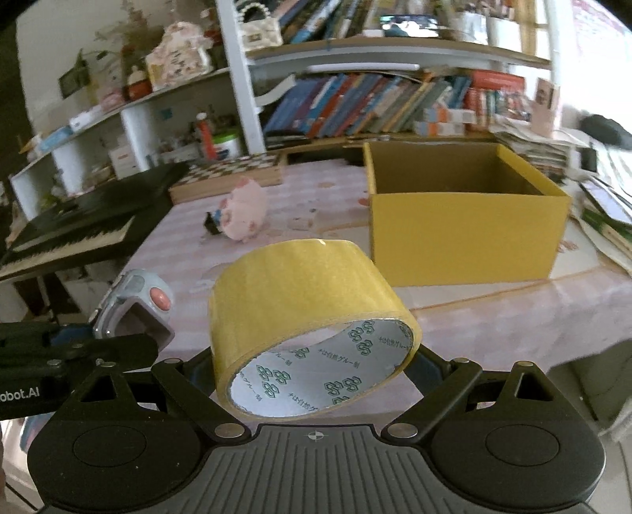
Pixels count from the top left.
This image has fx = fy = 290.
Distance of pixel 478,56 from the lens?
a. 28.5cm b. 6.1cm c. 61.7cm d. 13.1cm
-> c. 61.7cm
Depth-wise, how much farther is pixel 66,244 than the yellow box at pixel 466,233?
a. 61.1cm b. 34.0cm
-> b. 34.0cm
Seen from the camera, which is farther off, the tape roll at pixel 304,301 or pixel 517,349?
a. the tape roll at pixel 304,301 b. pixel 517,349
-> b. pixel 517,349
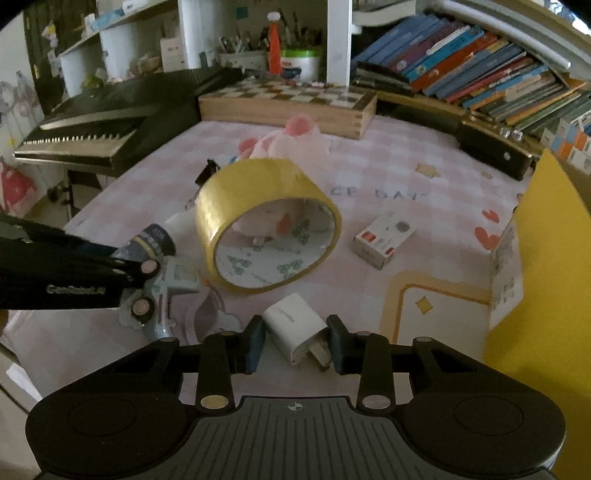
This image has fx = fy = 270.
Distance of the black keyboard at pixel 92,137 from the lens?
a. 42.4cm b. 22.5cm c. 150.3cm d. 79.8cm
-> a. 42.4cm
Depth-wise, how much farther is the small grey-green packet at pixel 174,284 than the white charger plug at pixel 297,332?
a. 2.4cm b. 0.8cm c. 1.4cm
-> a. 2.4cm
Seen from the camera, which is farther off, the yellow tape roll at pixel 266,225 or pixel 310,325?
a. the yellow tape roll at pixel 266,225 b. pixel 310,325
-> a. the yellow tape roll at pixel 266,225
